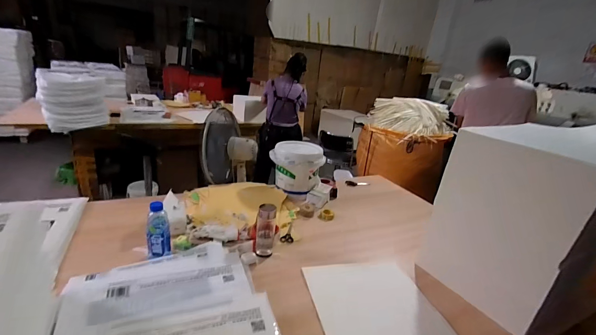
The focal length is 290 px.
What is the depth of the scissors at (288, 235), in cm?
121.6
